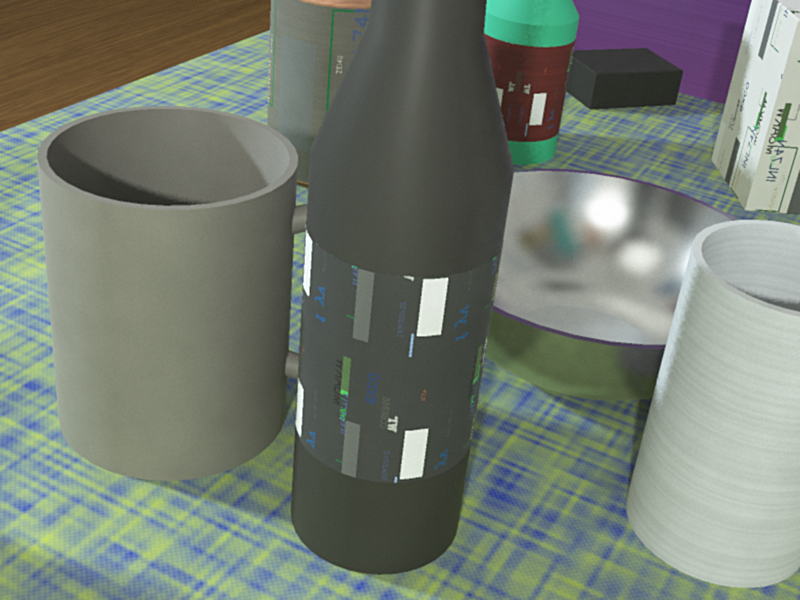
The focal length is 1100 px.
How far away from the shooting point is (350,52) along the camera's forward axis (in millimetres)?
575

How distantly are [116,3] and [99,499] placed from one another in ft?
12.39

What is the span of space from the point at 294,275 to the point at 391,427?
21.0cm

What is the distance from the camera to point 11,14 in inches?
144.61

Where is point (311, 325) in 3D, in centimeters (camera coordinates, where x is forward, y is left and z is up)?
(33.5, 2.7, -0.8)

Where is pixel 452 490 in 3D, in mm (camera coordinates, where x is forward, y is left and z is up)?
(364, -17, -63)

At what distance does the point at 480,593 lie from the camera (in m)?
0.36

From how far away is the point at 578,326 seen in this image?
509mm

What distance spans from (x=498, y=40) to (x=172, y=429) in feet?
1.15

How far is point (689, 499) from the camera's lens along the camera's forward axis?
369 millimetres

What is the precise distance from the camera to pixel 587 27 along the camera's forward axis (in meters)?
0.95

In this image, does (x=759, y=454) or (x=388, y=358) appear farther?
(x=759, y=454)

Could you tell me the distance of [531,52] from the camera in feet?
2.10

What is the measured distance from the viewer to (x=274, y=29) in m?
0.59

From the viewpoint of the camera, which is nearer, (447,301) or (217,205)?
(447,301)

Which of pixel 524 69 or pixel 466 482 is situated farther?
pixel 524 69

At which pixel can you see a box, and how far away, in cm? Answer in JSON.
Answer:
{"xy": [623, 78], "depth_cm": 76.5}

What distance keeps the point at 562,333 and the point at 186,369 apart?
5.41 inches
